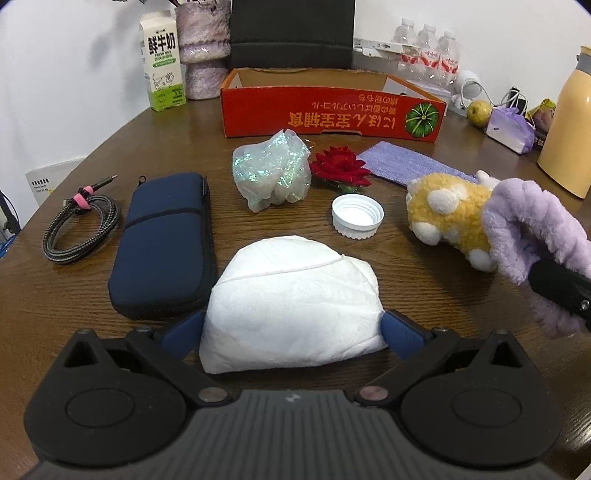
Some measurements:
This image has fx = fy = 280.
### What's the length of the vector from pixel (355, 276) to the white cloth located at (292, 299)? Roughly is fine.
4 cm

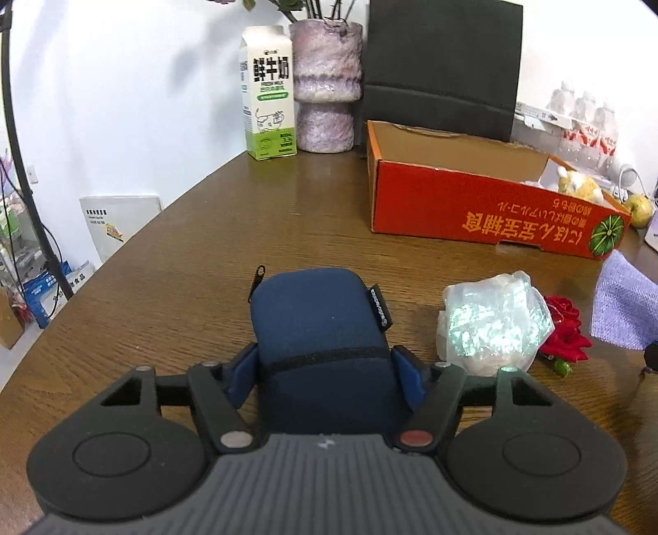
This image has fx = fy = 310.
### What's the length of the vector from pixel (251, 120) to the navy zip pouch located at (321, 325)? Roughly is fine.
42 cm

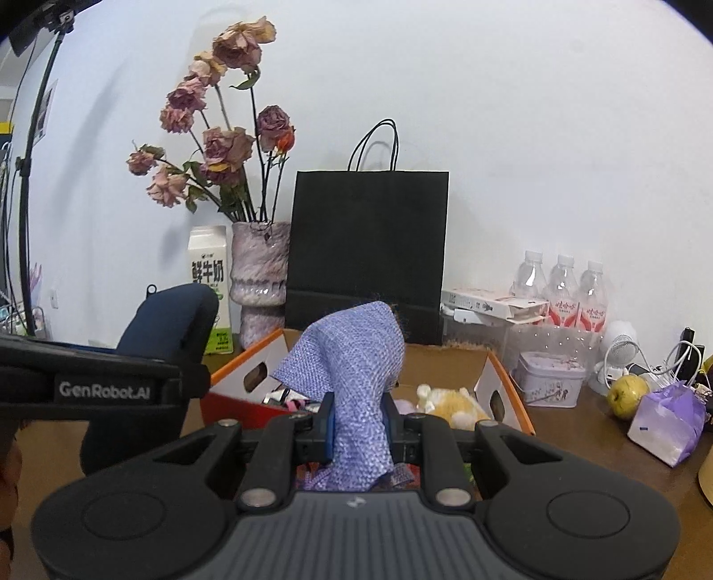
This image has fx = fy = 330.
### What's the length of the vector from the box located at (504, 393) to the purple cloth located at (357, 379)? Roughly is fine.
30 cm

